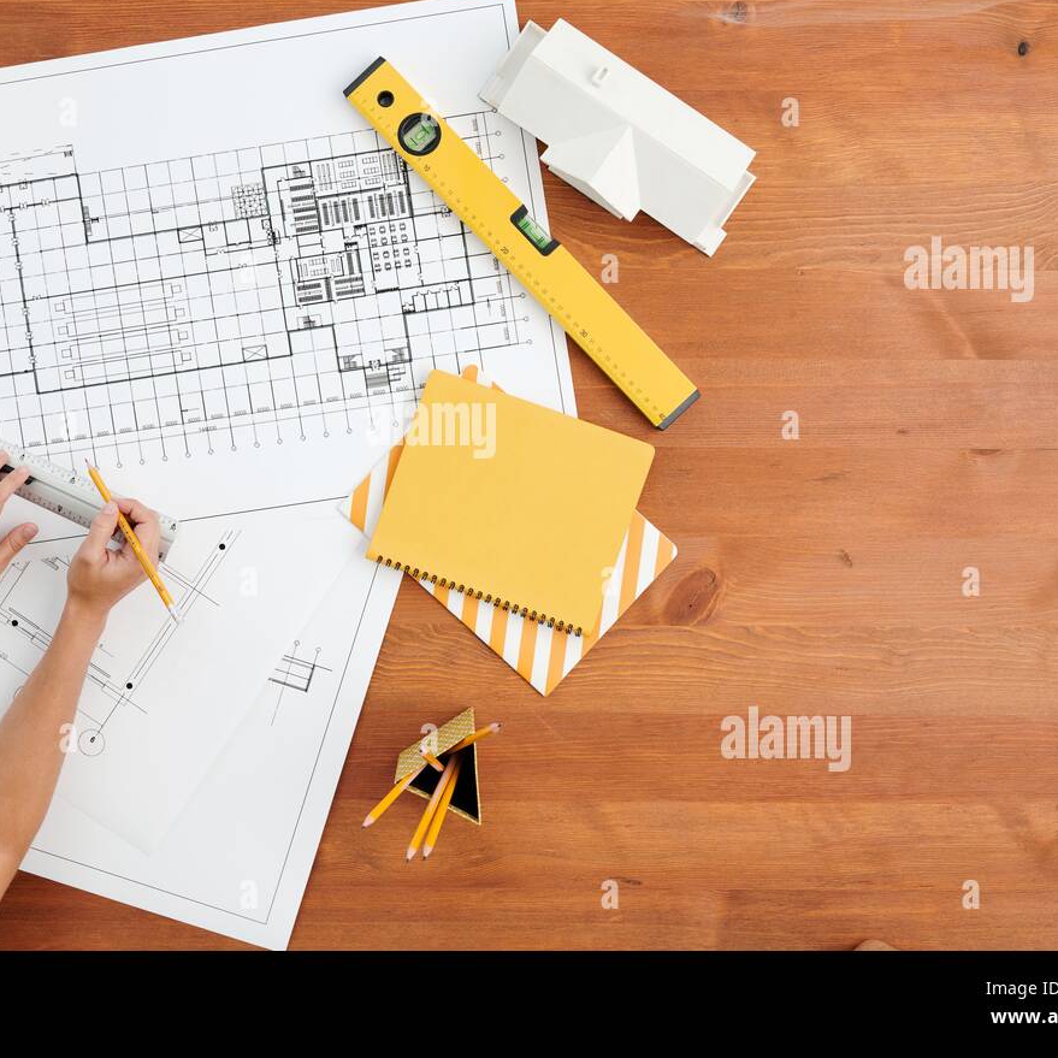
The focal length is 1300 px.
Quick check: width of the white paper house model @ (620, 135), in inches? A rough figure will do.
4 in.

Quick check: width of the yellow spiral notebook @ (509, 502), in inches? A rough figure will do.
7 in.

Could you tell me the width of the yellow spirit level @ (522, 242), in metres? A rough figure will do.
0.04 m.

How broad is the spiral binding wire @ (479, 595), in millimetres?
8 mm.

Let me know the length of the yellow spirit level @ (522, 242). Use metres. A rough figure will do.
0.39 m.

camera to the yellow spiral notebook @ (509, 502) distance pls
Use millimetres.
1092 mm.

